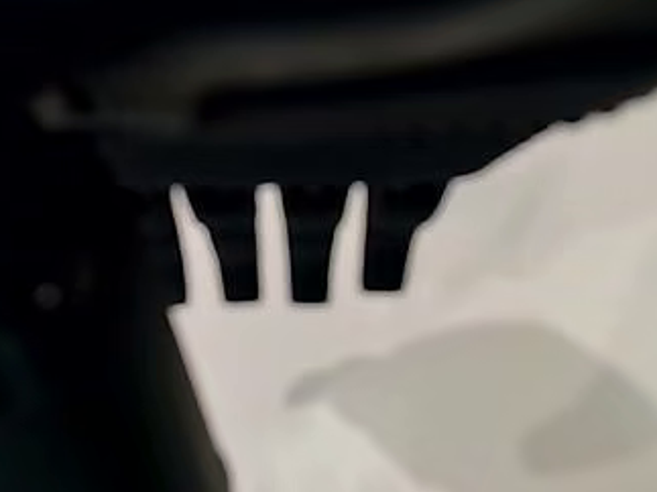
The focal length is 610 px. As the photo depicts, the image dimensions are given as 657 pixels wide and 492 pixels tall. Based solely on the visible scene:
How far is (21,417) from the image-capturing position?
2.65 inches

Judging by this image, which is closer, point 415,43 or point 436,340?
point 415,43

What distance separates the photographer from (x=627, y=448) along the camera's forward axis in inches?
9.07

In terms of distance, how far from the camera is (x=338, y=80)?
0.064 metres

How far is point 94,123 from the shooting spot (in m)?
0.066

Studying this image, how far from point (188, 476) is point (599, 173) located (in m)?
0.231

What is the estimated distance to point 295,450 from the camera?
0.277 meters

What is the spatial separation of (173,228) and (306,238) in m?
0.033

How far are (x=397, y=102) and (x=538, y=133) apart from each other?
18mm

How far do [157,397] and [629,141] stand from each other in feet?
0.799

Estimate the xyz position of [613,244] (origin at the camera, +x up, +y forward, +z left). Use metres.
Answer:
(0.000, 0.251, -0.113)

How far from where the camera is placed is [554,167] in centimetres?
27.4

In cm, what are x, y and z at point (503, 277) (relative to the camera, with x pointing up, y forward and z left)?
(-1.4, 26.5, -7.4)

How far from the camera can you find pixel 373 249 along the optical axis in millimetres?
122

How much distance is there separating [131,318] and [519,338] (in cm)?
20.6

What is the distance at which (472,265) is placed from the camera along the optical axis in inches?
10.78

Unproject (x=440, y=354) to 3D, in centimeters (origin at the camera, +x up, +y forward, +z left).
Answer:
(-4.7, 26.4, -4.8)

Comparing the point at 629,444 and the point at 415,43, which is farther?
the point at 629,444

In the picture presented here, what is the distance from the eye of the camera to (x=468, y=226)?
0.282 metres

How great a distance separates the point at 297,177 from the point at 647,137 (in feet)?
0.756
